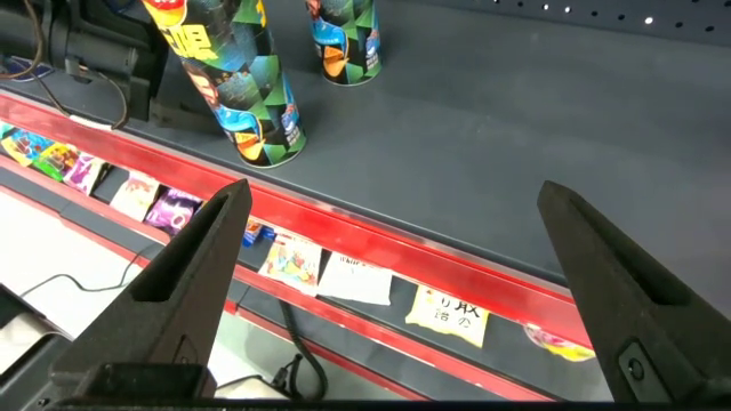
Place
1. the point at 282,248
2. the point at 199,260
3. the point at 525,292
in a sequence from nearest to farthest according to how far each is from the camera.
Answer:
1. the point at 199,260
2. the point at 525,292
3. the point at 282,248

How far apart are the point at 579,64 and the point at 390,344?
521 mm

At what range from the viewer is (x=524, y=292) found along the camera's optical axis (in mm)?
267

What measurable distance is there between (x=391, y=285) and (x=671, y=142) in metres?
0.476

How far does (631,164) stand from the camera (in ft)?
0.980

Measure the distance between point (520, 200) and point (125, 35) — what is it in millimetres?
354

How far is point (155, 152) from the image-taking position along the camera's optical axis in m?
0.375

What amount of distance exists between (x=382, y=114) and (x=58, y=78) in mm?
407

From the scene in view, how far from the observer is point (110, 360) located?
6.4 cm

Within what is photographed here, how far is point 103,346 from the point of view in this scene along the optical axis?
6.6 cm

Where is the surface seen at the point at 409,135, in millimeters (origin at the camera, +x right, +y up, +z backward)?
(41, 64, -340)

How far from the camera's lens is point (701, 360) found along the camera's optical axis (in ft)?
0.216

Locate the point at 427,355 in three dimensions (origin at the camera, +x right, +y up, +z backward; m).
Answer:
(0.110, -0.259, -0.652)

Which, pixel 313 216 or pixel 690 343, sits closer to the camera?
pixel 690 343

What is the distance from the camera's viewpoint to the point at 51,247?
1.441 metres

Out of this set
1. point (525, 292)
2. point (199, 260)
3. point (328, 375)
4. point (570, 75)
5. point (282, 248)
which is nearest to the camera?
point (199, 260)

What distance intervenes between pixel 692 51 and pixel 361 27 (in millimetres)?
317

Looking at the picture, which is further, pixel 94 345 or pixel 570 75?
pixel 570 75

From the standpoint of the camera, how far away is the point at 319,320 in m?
1.068

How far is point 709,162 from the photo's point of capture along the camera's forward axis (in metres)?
0.292

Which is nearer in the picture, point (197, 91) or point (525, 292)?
point (525, 292)

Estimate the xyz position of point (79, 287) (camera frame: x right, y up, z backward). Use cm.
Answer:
(-102.8, -29.3, -135.5)

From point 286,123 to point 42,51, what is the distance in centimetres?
20.2
